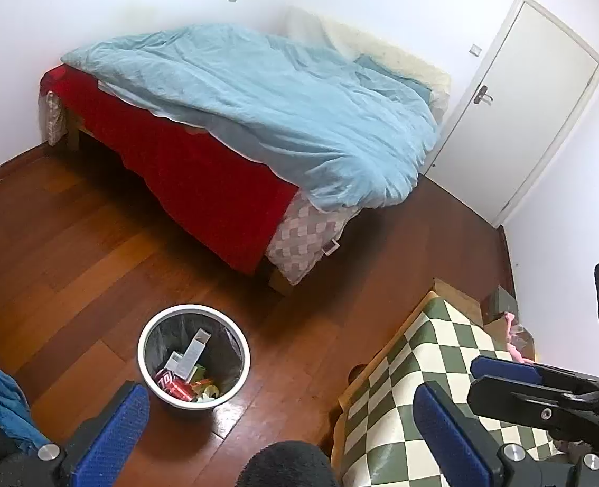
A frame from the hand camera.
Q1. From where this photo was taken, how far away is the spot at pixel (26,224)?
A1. I'd say 100 cm.

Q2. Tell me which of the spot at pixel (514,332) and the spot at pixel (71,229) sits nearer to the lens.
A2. Closer: the spot at pixel (71,229)

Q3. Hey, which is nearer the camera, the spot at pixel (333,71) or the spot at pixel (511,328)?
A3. The spot at pixel (511,328) is nearer the lens.

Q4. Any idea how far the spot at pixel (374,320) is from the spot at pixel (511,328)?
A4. approx 79 cm

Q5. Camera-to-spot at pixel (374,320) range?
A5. 130 cm.

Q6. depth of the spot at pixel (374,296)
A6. About 140 cm.

